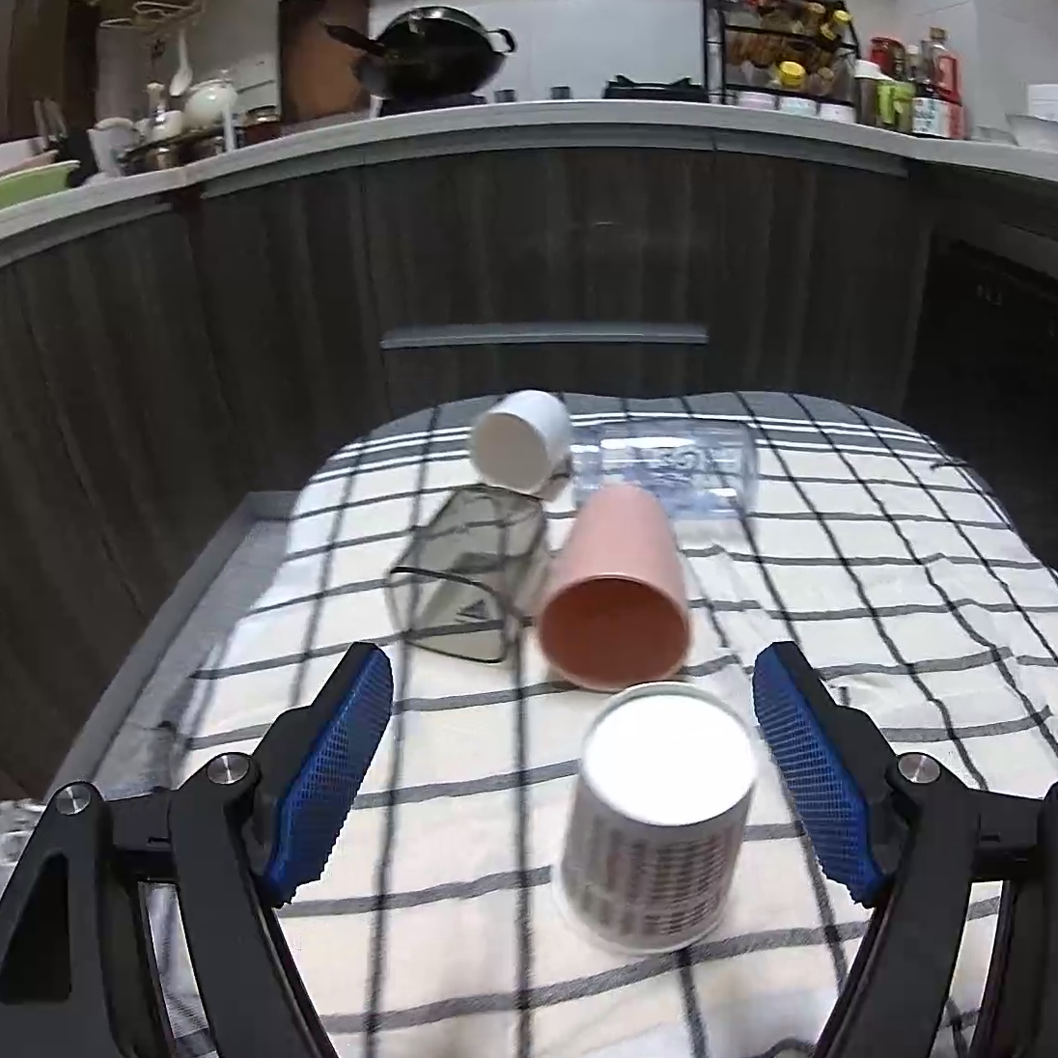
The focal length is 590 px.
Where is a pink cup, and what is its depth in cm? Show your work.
Pixel: (614, 623)
Opposite edges: (544, 596), (684, 578)
Span in the image = √((684 − 544)² + (596 − 578)²) = 141 px
Real span ≈ 6.6 cm
Depth = focal length × real span / span in the image = 590 × 6.6 / 141 = 27.6 cm
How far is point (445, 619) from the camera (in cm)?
30.1
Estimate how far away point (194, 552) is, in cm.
100.1
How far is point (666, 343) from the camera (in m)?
1.014
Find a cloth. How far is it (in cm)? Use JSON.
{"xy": [442, 962], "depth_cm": 16.6}
